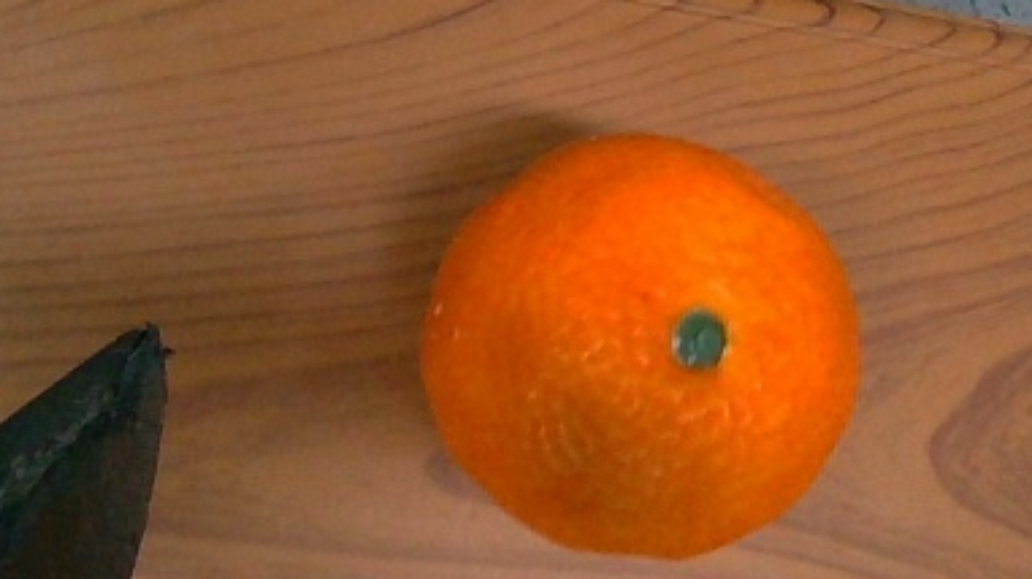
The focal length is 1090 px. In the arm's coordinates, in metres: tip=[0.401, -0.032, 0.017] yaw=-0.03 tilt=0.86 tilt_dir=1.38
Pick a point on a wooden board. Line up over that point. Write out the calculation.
Wooden board: at (120, 96)
Spot straight below the gripper: (470, 436)
Gap right in the image ≈ -0.066 m
Gap up in the image ≈ 0.067 m
Image right, in the arm's axes = (cos(yaw), sin(yaw)) = (cos(-0.03), sin(-0.03)) = (1.000, -0.030)
Image up, in the arm's axes = (-sin(yaw), cos(yaw)) = (0.030, 1.000)
Move = gap right × image right + gap up × image up = -0.066 × (1.000, -0.030) + 0.067 × (0.030, 1.000) = (-0.064, 0.069) m
Goal = tip + move = (0.401, -0.032) + (-0.064, 0.069) = (0.337, 0.037) m
Length of the move = √((-0.064)² + 0.069²) = 0.094 m
Lined up already (within 0.02 m)? 0.094 ≥ 0.02, so no
